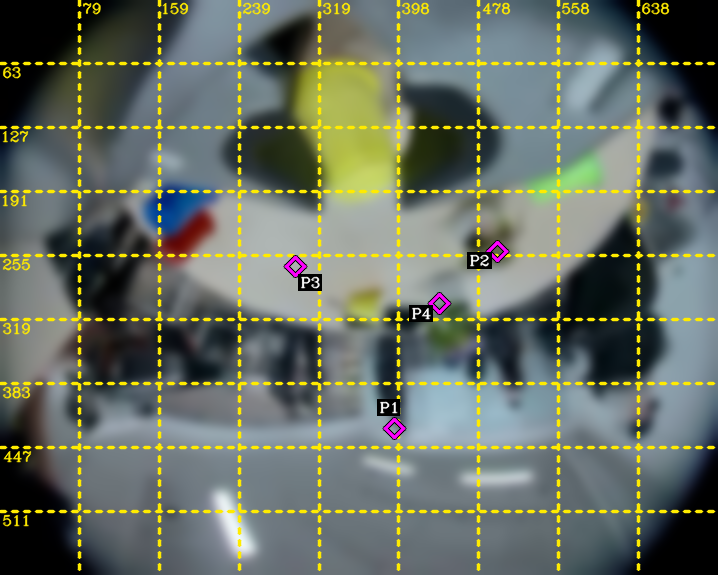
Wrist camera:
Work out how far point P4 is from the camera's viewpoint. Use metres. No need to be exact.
0.30 m.
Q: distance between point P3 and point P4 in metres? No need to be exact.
0.28 m.
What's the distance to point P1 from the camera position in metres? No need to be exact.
3.82 m.
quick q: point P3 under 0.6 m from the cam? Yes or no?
Yes.
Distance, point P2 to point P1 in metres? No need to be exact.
5.28 m.
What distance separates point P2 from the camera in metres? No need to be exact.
0.16 m.
